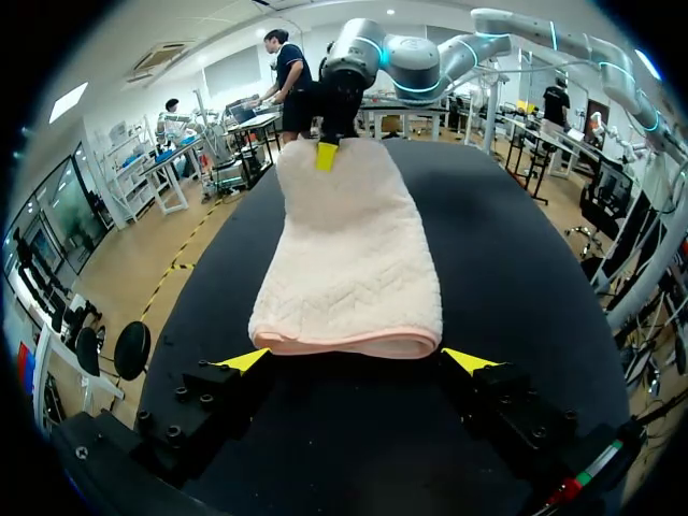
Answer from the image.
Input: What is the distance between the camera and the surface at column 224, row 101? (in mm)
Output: It's about 2759 millimeters away.
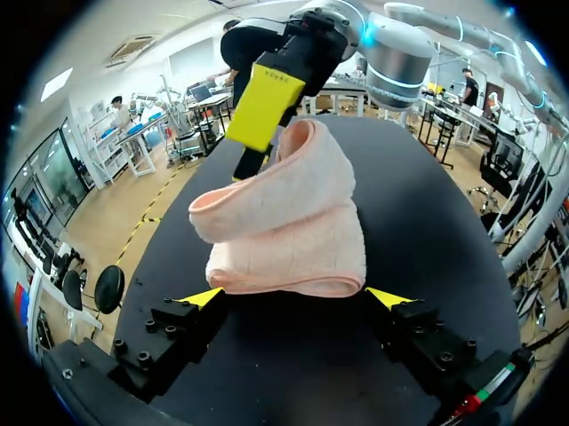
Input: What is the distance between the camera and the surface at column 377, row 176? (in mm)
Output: It's about 358 millimeters away.
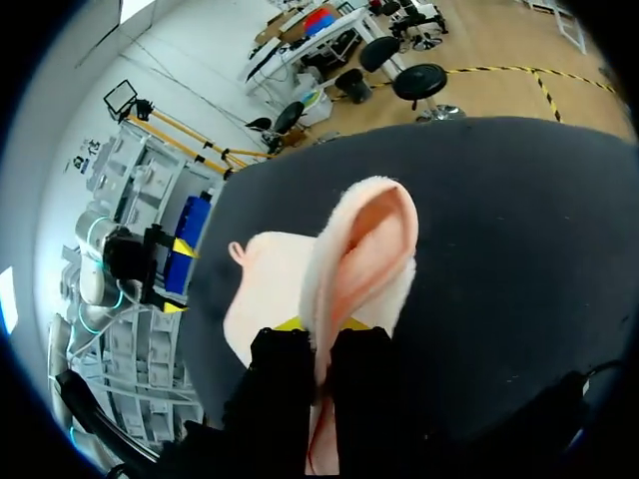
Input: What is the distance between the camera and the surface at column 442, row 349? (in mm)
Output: It's about 136 millimeters away.
